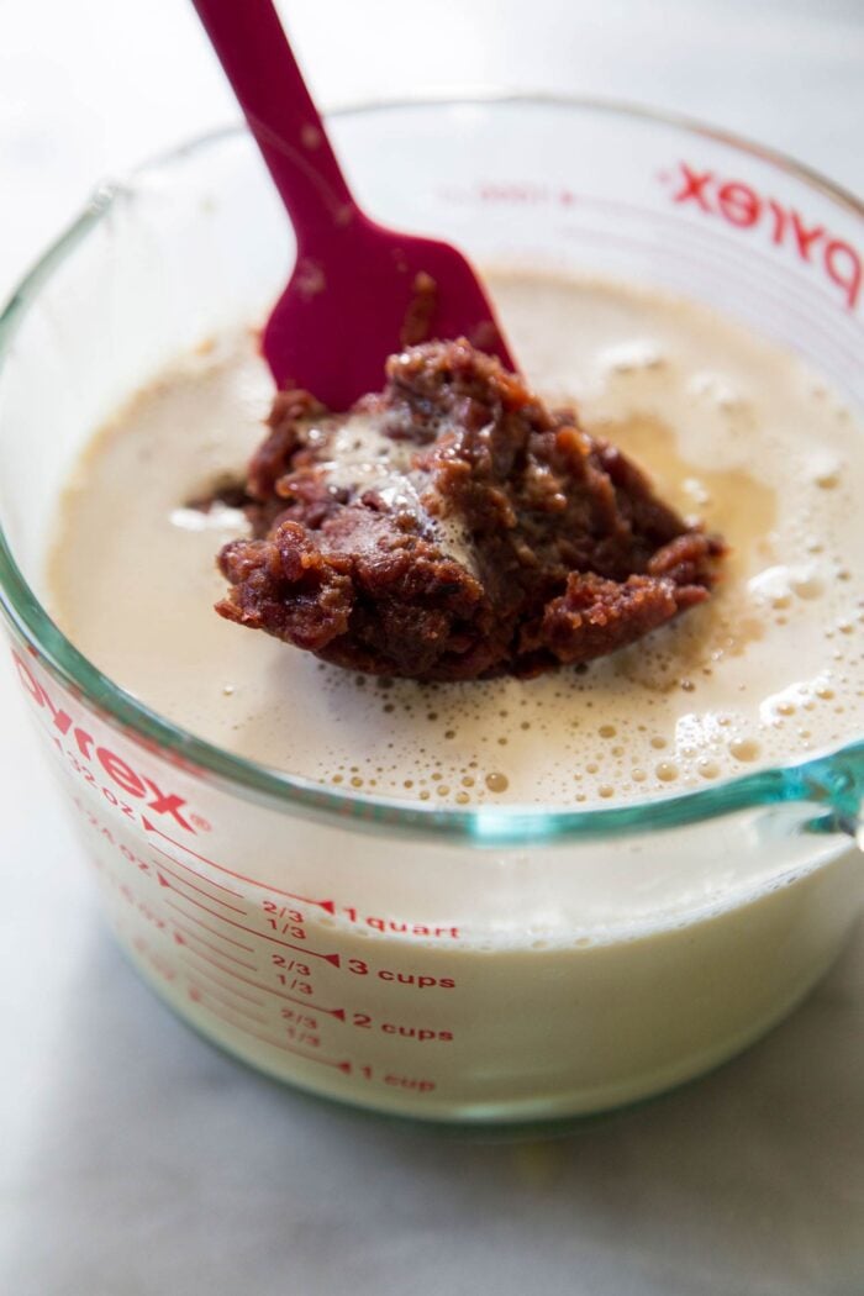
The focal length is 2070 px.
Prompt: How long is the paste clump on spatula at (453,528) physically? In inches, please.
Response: 3.0 inches

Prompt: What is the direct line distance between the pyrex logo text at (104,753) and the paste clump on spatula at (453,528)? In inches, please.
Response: 2.6 inches

